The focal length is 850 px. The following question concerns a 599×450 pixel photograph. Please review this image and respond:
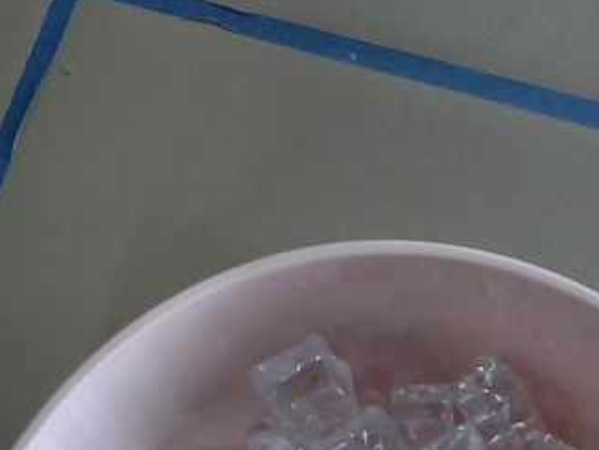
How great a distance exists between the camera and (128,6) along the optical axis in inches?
12.78

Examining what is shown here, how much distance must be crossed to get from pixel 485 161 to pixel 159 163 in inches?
4.66

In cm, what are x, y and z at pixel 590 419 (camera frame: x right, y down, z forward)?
(8.1, 5.4, 23.9)

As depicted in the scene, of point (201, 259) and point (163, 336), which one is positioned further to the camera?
point (201, 259)

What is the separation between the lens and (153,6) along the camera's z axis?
324 millimetres

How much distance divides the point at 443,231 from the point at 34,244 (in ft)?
0.48

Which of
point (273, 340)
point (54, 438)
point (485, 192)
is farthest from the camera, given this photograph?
point (485, 192)

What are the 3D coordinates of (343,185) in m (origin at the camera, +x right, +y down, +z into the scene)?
(0.016, -0.014, 0.307)

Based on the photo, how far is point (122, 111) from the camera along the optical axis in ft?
1.04

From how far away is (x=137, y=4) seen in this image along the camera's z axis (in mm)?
324

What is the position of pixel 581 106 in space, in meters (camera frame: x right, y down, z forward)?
(0.102, -0.043, 0.307)

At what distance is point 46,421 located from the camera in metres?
0.20

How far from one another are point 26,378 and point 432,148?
0.17m

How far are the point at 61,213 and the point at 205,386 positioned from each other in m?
0.10

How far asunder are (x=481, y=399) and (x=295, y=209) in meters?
0.10

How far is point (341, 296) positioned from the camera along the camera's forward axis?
0.23m

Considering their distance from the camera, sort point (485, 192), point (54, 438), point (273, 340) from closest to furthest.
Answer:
point (54, 438)
point (273, 340)
point (485, 192)

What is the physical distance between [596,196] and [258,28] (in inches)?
5.40

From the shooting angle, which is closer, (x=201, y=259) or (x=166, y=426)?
(x=166, y=426)

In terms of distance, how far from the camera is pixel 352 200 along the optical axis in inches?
12.04

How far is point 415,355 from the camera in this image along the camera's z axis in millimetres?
251

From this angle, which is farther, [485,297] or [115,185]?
[115,185]

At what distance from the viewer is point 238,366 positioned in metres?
0.25
